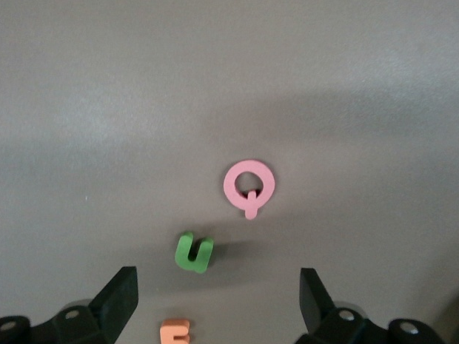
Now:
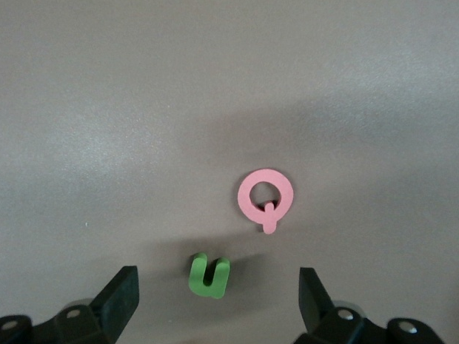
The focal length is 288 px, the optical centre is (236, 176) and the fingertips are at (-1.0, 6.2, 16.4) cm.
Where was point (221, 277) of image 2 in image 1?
[204, 255]
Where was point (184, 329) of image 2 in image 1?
[169, 297]
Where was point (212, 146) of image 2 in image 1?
[203, 136]
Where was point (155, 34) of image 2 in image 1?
[156, 26]
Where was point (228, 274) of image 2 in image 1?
[211, 252]
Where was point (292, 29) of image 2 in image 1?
[285, 29]
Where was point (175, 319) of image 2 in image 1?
[161, 288]
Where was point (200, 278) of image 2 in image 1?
[185, 254]
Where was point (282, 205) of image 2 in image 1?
[264, 194]
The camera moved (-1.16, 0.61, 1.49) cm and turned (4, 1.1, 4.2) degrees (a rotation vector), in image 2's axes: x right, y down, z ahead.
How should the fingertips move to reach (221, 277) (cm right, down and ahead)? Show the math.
Same point in image 1: (204, 255)
Lens distortion: small
With the camera's turn undone = (204, 255) rotated by (-4, -1.1, -4.2) degrees = (204, 280)
Disparity in x = 204 − 221 = -17 px
Pixels from centre = 204 − 236 = -32 px
Depth = (focal length × move right − pixels from centre × move ahead) ÷ disparity = (288 × (-1.16) − (-32) × 1.49) ÷ (-17) = (-334.08 − (-47.68)) ÷ (-17) = -286.4 ÷ (-17) = 16.8 cm
Right of the camera = (x − centre x) × depth ÷ focal length = (221 − 236) × 16.8 ÷ 288 = -0.9 cm
Down from the camera = (y − centre y) × depth ÷ focal length = (277 − 176) × 16.8 ÷ 288 = 5.9 cm
From the fingertips = (right, down, depth) − fingertips = (-0.9, 5.9, 16.8) − (-1.0, 6.2, 16.4) = (0.1, -0.3, 0.4) cm
Between the fingers? yes
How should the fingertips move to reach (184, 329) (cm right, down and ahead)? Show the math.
Same point in image 1: (169, 297)
Lens distortion: small
With the camera's turn undone = (169, 297) rotated by (-4, -1.1, -4.2) degrees = (171, 327)
Disparity in x = 171 − 184 = -13 px
Pixels from centre = 171 − 236 = -65 px
Depth = (focal length × move right − pixels from centre × move ahead) ÷ disparity = (288 × (-1.16) − (-65) × 1.49) ÷ (-13) = (-334.08 − (-96.85)) ÷ (-13) = -237.23 ÷ (-13) = 18.2 cm
Right of the camera = (x − centre x) × depth ÷ focal length = (184 − 236) × 18.2 ÷ 288 = -3.3 cm
Down from the camera = (y − centre y) × depth ÷ focal length = (329 − 176) × 18.2 ÷ 288 = 9.7 cm
From the fingertips = (right, down, depth) − fingertips = (-3.3, 9.7, 18.2) − (-1.0, 6.2, 16.4) = (-2.3, 3.5, 1.8) cm
Between the fingers? no
